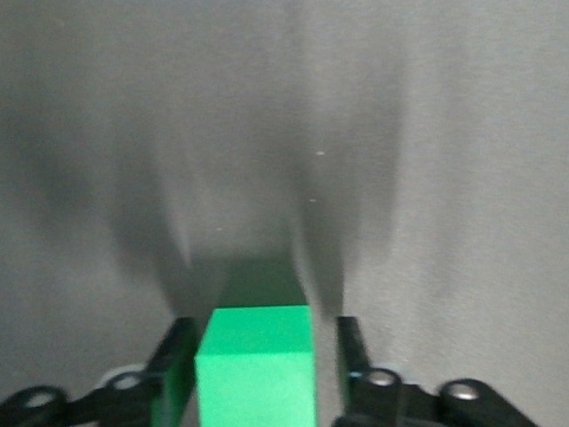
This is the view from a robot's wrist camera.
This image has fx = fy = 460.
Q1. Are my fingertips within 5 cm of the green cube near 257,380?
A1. yes

